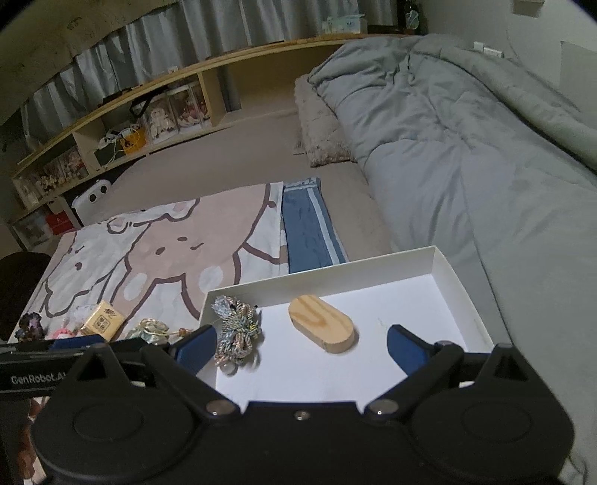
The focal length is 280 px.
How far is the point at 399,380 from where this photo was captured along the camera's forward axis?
26.8 cm

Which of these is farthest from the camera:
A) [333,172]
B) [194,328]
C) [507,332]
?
[333,172]

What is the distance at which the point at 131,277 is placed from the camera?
1.536 ft

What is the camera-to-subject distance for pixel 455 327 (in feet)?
0.97

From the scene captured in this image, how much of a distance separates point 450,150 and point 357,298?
30.5cm

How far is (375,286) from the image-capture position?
36.6 cm

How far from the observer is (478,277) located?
0.922 feet

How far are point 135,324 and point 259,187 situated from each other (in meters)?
0.38

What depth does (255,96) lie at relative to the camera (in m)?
1.14

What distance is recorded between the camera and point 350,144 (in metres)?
0.58

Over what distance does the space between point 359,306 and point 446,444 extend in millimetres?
313

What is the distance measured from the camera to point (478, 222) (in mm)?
296

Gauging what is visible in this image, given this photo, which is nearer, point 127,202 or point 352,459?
point 352,459

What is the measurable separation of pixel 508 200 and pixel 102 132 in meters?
1.64

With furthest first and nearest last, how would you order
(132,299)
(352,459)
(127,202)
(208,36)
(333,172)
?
1. (208,36)
2. (127,202)
3. (333,172)
4. (132,299)
5. (352,459)

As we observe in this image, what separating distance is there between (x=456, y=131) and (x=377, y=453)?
0.55 meters

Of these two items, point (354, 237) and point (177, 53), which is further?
point (177, 53)

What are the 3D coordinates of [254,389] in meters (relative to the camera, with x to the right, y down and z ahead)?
(-0.058, 0.150, 0.292)

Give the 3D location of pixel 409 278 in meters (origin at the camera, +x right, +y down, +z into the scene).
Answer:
(0.144, 0.026, 0.363)

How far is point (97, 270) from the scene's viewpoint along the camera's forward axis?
50.5 centimetres

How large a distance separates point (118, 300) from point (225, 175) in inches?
17.59

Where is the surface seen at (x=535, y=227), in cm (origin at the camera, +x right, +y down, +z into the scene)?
(25.3, -3.5, 22.5)

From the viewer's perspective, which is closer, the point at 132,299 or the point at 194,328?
the point at 194,328
